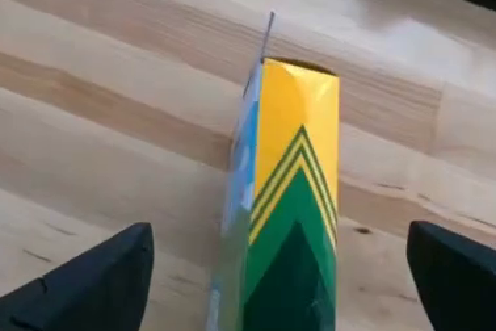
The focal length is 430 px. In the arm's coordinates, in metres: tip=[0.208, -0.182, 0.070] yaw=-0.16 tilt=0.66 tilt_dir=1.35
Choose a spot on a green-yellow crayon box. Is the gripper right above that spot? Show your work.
Green-yellow crayon box: pixel (281, 213)
Spot straight below the gripper: (287, 241)
Error right in the image ≈ -0.001 m
Error up in the image ≈ 0.008 m
Image right, in the arm's axes = (cos(yaw), sin(yaw)) = (cos(-0.16), sin(-0.16)) = (0.987, -0.159)
Image up, in the arm's axes = (-sin(yaw), cos(yaw)) = (0.159, 0.987)
Move = error right · image right + error up · image up = -0.001 · (0.987, -0.159) + 0.008 · (0.159, 0.987) = (0.000, 0.008) m
Goal = tip + move = (0.208, -0.182) + (0.000, 0.008) = (0.208, -0.174) m
Distance to move = √(0.000² + 0.008²) = 0.008 m
Lined up (within 0.02 m)? 0.008 < 0.02, so yes
